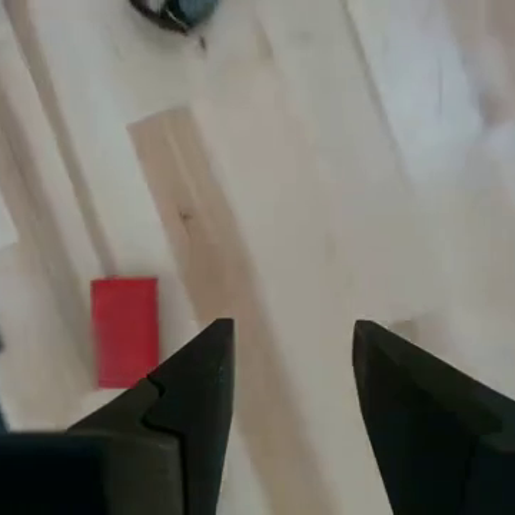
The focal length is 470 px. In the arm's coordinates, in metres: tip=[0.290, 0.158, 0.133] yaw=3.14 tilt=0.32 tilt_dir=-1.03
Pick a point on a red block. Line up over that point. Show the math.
Red block: pixel (125, 332)
Going straight down, the gripper lands at: (316, 274)
Error right in the picture ≈ -0.102 m
Error up in the picture ≈ -0.032 m
Picture right, in the arm's axes = (cos(yaw), sin(yaw)) = (cos(3.14), sin(3.14)) = (-1.000, 0.002)
Picture up, in the arm's axes = (-sin(yaw), cos(yaw)) = (-0.002, -1.000)
Move = error right × picture right + error up × picture up = -0.102 × (-1.000, 0.002) + (-0.032) × (-0.002, -1.000) = (0.102, 0.032) m
Goal = tip + move = (0.290, 0.158) + (0.102, 0.032) = (0.392, 0.190) m
Distance to move = √(0.102² + 0.032²) = 0.107 m
Lined up to begin with (within 0.02 m)? 0.107 ≥ 0.02, so no
